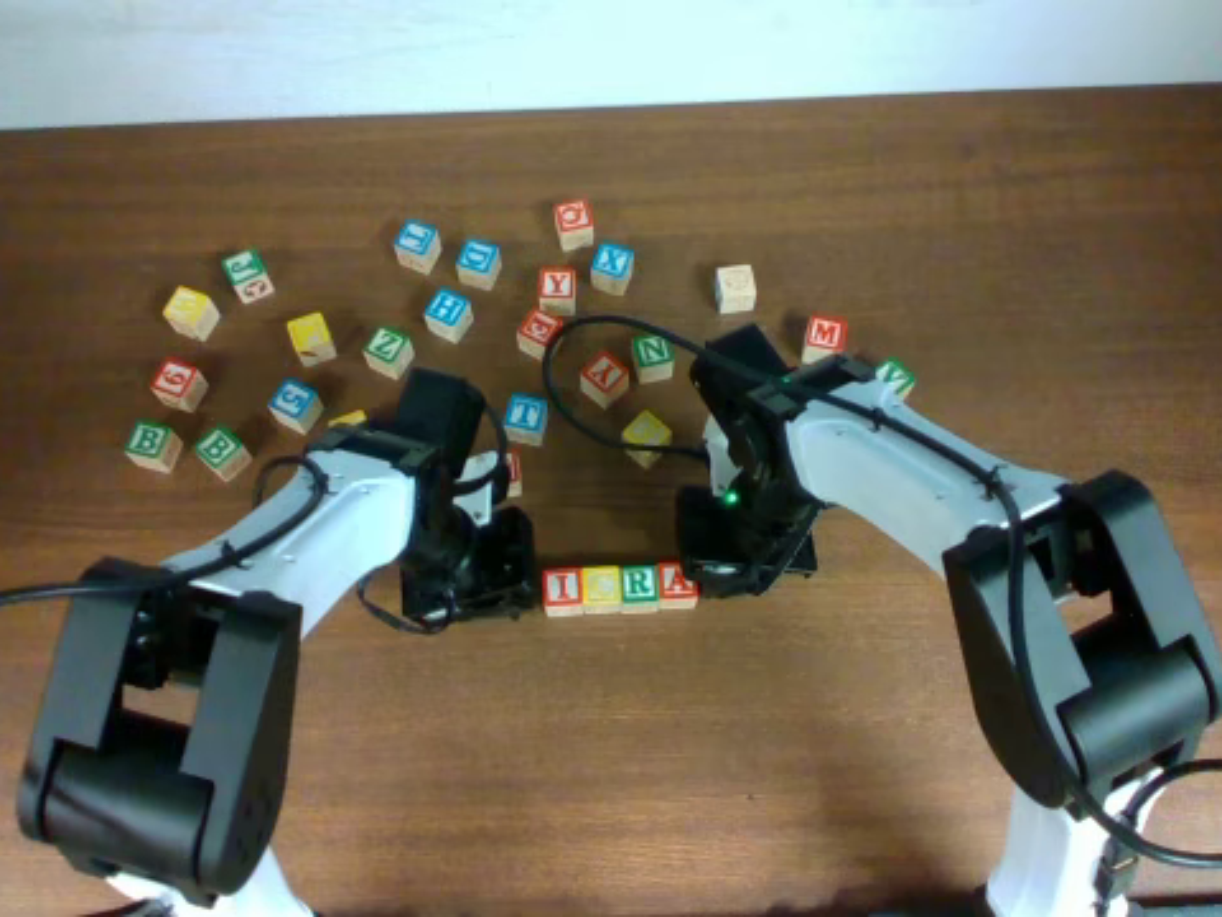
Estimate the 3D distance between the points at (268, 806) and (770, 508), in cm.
39.0
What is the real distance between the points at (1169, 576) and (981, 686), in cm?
9.3
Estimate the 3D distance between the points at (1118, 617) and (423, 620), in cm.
48.2
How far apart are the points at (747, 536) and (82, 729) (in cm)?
45.7
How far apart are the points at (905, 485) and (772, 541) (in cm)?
23.2
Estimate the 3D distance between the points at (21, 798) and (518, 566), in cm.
39.5
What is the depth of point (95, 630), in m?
0.478
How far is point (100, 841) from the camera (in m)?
0.473
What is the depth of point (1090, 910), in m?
0.627
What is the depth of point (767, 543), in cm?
80.3
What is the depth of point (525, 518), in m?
0.840
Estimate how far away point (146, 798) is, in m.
0.469
